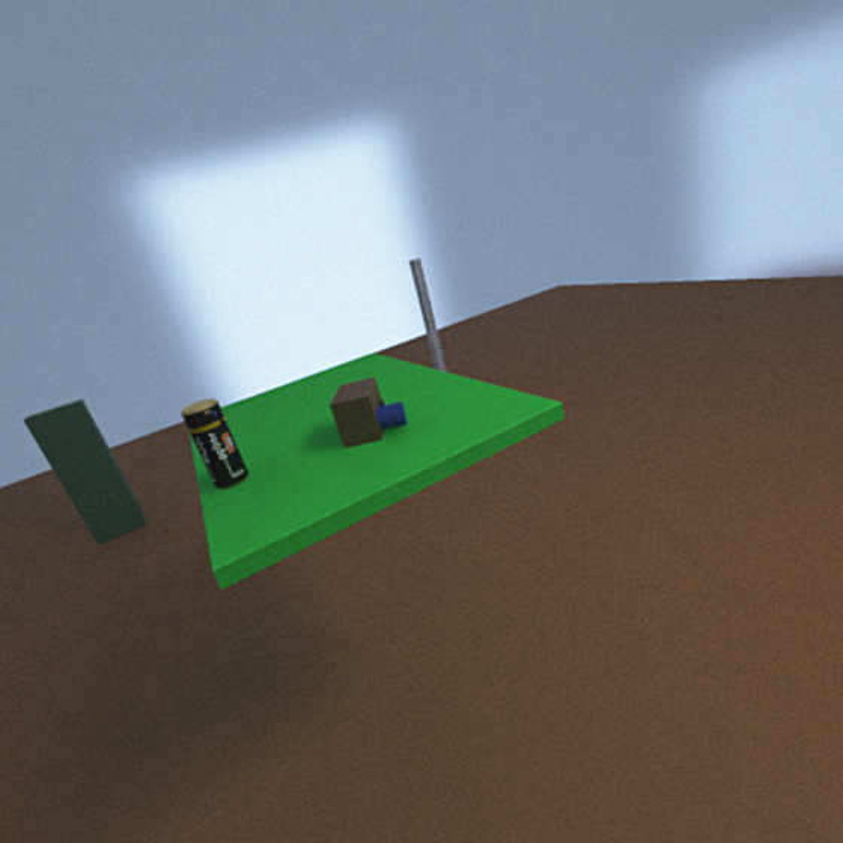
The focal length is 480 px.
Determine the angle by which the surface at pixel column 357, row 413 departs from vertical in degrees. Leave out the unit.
0
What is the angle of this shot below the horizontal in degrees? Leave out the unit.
21
